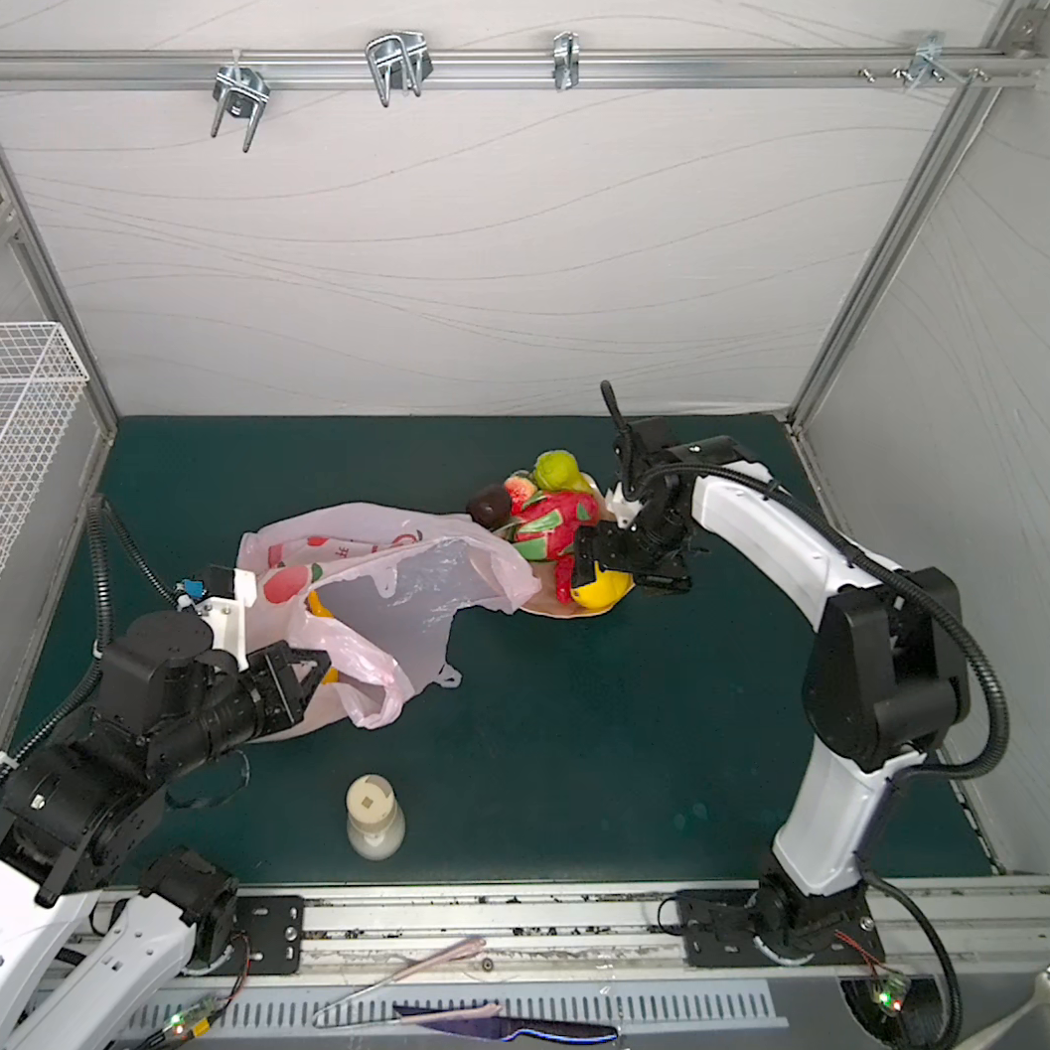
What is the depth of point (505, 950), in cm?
74.5
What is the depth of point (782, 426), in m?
1.265
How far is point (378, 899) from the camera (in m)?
0.784
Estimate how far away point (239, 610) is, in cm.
61.3
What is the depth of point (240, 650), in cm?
59.0
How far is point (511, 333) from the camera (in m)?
1.186
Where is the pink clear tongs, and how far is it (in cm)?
(438, 957), 73.3 cm
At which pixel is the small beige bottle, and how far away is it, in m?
(376, 825), 0.737 m
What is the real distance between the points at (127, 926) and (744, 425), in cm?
114.4
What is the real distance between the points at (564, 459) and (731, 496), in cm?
42.3
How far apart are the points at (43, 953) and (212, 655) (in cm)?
19.4
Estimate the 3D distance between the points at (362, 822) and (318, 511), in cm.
39.1
